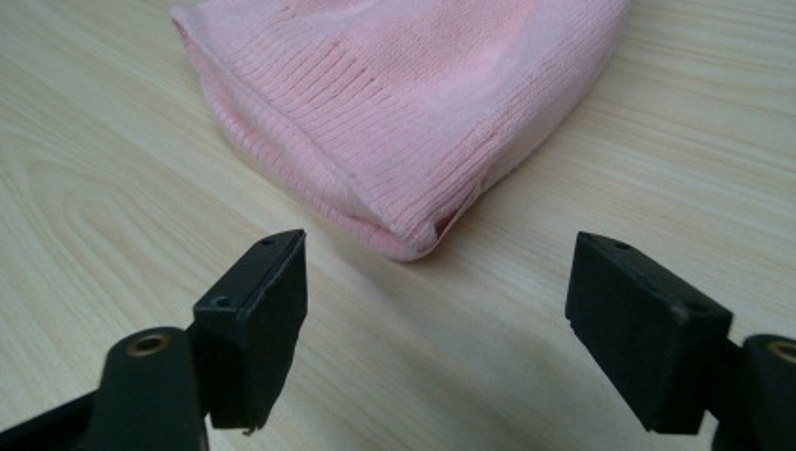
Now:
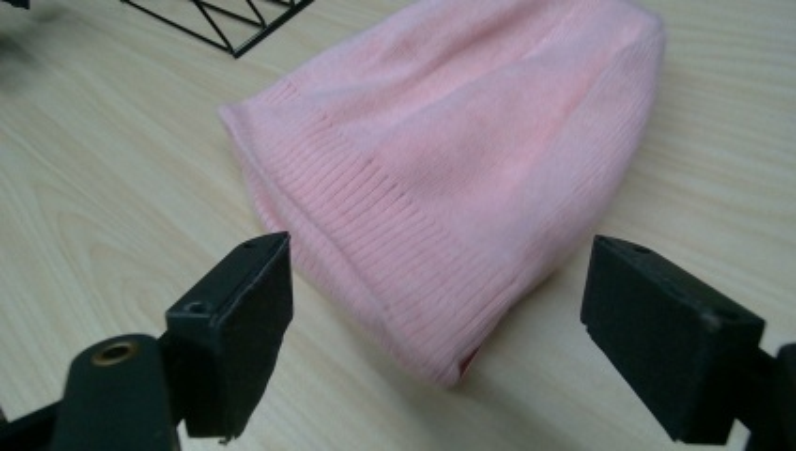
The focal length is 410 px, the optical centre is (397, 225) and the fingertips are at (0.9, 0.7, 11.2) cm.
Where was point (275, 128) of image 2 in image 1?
[233, 23]
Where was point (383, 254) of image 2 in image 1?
[353, 135]
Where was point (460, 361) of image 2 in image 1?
[436, 222]
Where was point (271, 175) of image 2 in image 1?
[227, 65]
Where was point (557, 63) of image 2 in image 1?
out of view
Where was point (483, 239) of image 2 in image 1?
[459, 110]
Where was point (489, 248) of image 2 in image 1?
[465, 114]
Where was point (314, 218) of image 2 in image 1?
[275, 105]
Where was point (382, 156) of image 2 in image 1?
[349, 38]
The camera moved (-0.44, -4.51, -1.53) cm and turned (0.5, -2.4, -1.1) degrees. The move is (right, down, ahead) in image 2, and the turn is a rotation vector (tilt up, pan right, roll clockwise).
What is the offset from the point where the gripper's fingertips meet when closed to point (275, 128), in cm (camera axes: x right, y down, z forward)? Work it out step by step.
In image 1: (233, 23)
Lens distortion: small
Without the rotation = (233, 23) rotated by (-0.5, 2.4, 1.1) degrees = (257, 28)
Parallax in y = 28 - 128 = -100 px
Pixels from centre = 28 - 225 = -197 px
Depth = (focal length * move down - pixels from centre * move ahead) / parallax = (410 * (-4.51) - (-197) * (-1.53)) / (-100) = (-1849.1 - 301.41) / (-100) = -2150.51 / (-100) = 21.5 cm
Right of the camera = (x - centre x) * depth / focal length = (275 - 397) * 21.5 / 410 = -6.4 cm
Down from the camera = (y - centre y) * depth / focal length = (128 - 225) * 21.5 / 410 = -5.1 cm
Offset = (right, down, depth) - fingertips = (-6.4, -5.1, 21.5) - (0.9, 0.7, 11.2) = (-7.3, -5.8, 10.3) cm
Between the fingers? no
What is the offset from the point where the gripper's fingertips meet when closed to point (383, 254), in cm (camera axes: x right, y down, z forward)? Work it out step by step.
In image 1: (353, 135)
Lens distortion: small
Without the rotation = (353, 135) rotated by (-0.5, 2.4, 1.1) degrees = (372, 138)
Parallax in y = 138 - 254 = -116 px
Pixels from centre = 138 - 225 = -87 px
Depth = (focal length * move down - pixels from centre * move ahead) / parallax = (410 * (-4.51) - (-87) * (-1.53)) / (-116) = (-1849.1 - 133.11) / (-116) = -1982.21 / (-116) = 17.1 cm
Right of the camera = (x - centre x) * depth / focal length = (383 - 397) * 17.1 / 410 = -0.6 cm
Down from the camera = (y - centre y) * depth / focal length = (254 - 225) * 17.1 / 410 = 1.2 cm
Offset = (right, down, depth) - fingertips = (-0.6, 1.2, 17.1) - (0.9, 0.7, 11.2) = (-1.5, 0.5, 5.9) cm
Between the fingers? no
